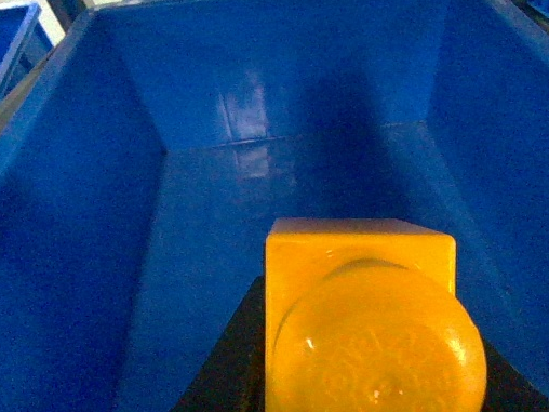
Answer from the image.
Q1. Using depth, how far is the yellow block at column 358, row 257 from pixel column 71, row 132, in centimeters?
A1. 30.9 centimeters.

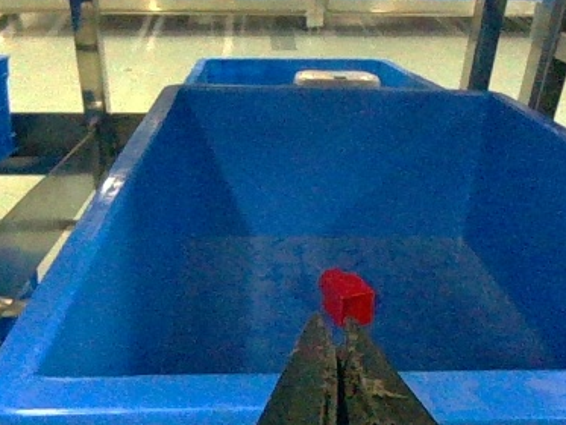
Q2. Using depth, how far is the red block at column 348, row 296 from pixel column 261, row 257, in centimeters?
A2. 14.2 centimeters.

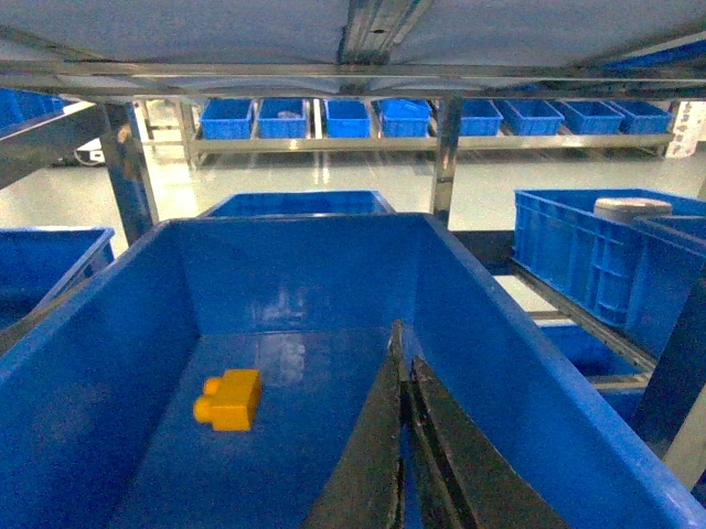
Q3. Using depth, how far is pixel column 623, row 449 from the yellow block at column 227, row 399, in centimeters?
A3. 36.3 centimeters.

